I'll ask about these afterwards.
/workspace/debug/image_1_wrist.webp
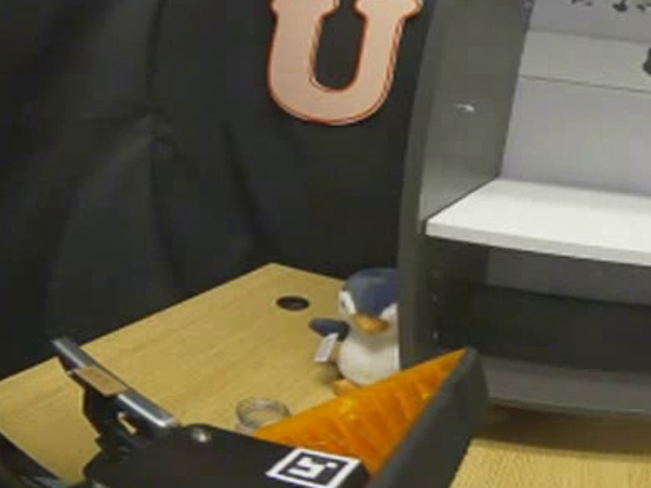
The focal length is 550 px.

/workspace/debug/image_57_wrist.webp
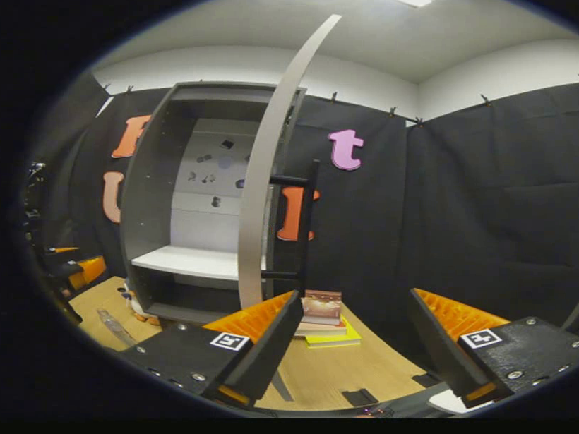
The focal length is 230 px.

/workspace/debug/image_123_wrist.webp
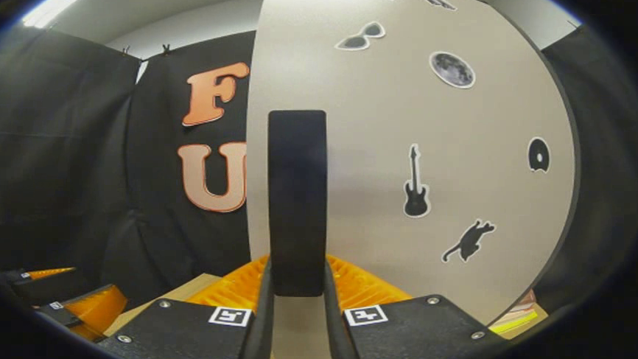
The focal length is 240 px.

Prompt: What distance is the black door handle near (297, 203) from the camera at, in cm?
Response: 12.6

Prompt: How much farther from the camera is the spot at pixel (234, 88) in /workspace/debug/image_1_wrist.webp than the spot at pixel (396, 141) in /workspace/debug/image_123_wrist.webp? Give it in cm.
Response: 98.4

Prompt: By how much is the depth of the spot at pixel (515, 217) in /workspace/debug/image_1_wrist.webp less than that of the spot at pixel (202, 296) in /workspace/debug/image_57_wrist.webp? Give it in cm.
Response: 32.5

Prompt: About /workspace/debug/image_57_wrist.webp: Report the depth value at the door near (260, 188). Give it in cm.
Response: 14.8

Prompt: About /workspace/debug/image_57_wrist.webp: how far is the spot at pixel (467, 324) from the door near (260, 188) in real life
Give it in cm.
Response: 14.9

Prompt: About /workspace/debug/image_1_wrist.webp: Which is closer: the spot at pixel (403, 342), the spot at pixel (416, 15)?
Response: spot at pixel (403, 342)

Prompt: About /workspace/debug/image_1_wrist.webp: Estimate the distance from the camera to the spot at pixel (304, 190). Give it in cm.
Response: 110.8

